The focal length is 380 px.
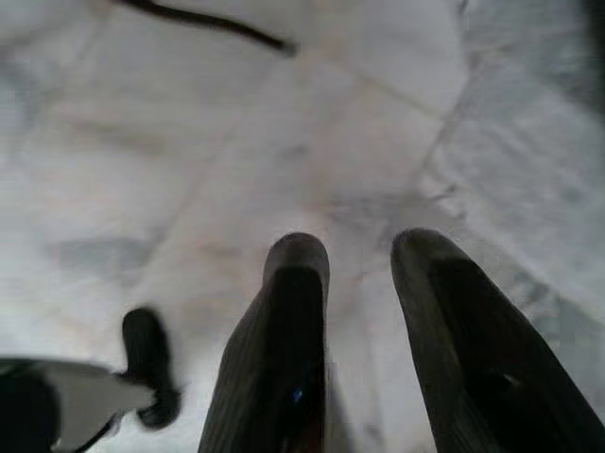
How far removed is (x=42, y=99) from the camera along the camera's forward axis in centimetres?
69.0

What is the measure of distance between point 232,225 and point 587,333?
62.9cm

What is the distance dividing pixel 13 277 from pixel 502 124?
0.90m

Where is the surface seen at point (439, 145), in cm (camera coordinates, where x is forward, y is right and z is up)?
(65.5, 23.7, 13.5)

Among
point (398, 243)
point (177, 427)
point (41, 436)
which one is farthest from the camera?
point (177, 427)

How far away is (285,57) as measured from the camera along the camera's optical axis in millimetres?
671

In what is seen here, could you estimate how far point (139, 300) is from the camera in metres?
0.65

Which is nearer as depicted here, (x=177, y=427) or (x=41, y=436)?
(x=41, y=436)

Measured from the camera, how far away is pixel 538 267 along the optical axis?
2.114 ft

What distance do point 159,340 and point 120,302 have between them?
97 mm

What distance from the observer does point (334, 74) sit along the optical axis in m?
0.67

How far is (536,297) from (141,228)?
68.8cm

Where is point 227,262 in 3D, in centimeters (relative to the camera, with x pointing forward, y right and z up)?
(64.9, -12.8, -6.7)

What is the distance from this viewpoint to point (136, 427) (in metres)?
0.64

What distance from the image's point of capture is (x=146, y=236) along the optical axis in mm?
656

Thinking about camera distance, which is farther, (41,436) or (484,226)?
(484,226)

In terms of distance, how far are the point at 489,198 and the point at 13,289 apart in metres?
0.84

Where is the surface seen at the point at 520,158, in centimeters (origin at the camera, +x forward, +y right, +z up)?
(65.1, 37.6, 11.3)

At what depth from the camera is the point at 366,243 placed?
649 millimetres

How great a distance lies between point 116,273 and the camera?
0.66 meters

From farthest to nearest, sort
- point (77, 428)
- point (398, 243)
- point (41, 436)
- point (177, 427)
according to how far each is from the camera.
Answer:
1. point (177, 427)
2. point (77, 428)
3. point (41, 436)
4. point (398, 243)

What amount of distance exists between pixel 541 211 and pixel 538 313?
174mm
